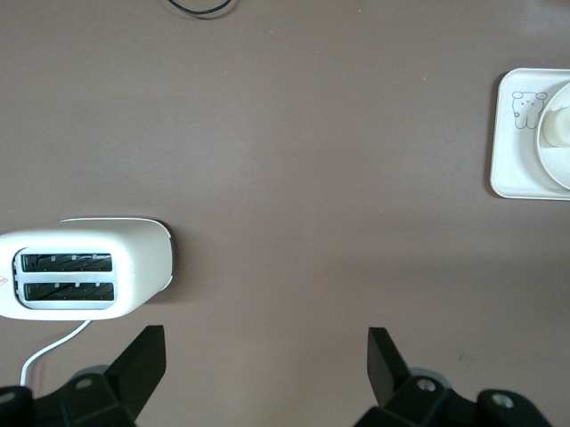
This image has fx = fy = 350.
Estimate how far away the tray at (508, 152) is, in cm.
60.3
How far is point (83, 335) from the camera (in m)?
0.638
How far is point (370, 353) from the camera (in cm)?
14.3
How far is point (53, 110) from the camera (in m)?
0.602
